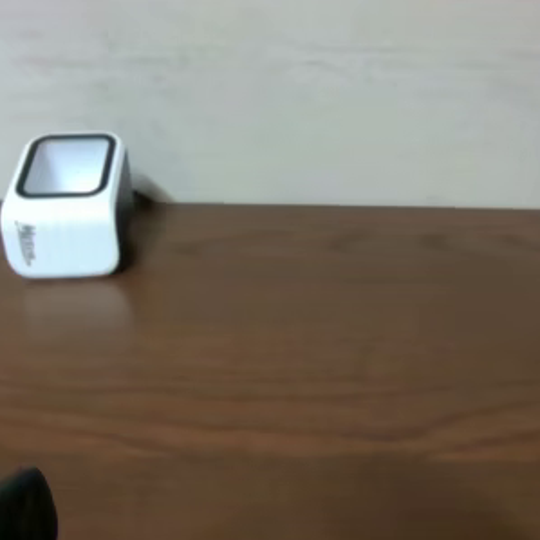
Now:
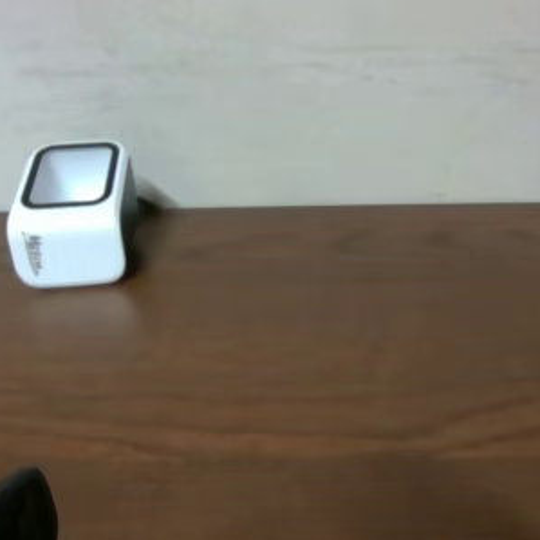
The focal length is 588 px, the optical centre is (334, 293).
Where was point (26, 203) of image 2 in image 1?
[20, 192]
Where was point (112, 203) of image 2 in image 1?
[108, 195]
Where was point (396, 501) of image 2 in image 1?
[386, 502]
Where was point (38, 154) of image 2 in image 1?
[34, 143]
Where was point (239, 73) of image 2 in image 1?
[239, 69]
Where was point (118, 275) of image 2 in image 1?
[111, 268]
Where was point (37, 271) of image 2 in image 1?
[29, 262]
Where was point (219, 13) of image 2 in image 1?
[221, 9]
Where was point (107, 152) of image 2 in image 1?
[104, 144]
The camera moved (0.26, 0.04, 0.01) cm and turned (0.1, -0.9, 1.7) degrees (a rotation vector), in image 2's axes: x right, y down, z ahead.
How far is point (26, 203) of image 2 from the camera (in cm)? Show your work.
Match in image 1: (20, 192)
Lens distortion: small
Corrected for the turn = (20, 192) rotated by (-0.1, 0.9, -1.7) degrees = (29, 203)
Disparity in x = 29 - 26 = 3 px, too small to triangulate
Depth: about 46.4 cm
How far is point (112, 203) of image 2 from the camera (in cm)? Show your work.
Match in image 1: (108, 195)
Lens distortion: small
Corrected for the turn = (108, 195) rotated by (-0.1, 0.9, -1.7) degrees = (116, 203)
Disparity in x = 116 - 112 = 4 px, too small to triangulate
Depth: about 46.3 cm
